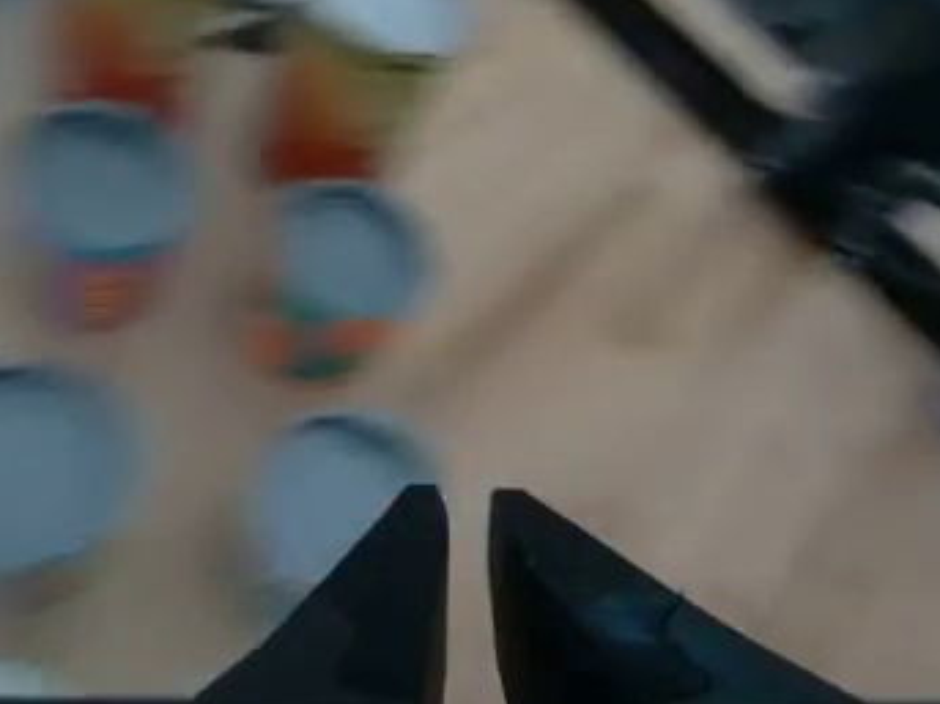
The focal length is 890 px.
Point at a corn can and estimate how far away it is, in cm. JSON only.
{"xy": [346, 278], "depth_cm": 32.0}
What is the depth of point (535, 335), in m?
0.605
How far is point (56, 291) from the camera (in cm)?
31.6
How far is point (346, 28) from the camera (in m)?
0.317
